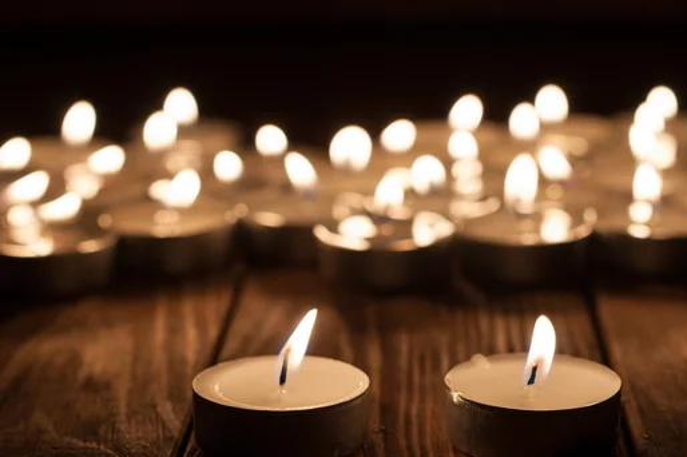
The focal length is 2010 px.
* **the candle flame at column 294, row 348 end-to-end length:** 1.8 cm
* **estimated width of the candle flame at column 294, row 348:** 0.5 cm
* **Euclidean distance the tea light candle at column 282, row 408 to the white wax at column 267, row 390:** 1.6 cm
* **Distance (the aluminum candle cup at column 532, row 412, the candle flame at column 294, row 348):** 5.5 cm
